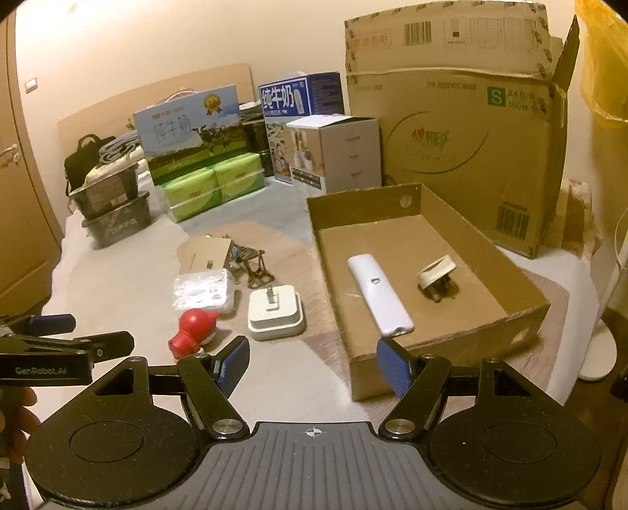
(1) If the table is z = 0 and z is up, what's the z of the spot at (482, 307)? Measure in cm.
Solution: It's 0.0 cm up.
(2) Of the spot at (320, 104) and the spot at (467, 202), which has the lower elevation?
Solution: It's the spot at (467, 202).
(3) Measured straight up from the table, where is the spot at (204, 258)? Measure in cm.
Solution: It's 3.7 cm up.
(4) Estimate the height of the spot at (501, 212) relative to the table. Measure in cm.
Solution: It's 6.3 cm up.
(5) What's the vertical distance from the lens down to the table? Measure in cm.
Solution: The camera is at 24.8 cm.
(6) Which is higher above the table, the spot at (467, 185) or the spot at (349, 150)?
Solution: It's the spot at (349, 150).
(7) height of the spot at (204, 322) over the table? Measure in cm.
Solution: It's 3.4 cm up.
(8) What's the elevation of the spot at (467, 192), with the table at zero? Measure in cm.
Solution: It's 7.5 cm up.
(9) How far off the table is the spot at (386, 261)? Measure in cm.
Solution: Its height is 0.0 cm.
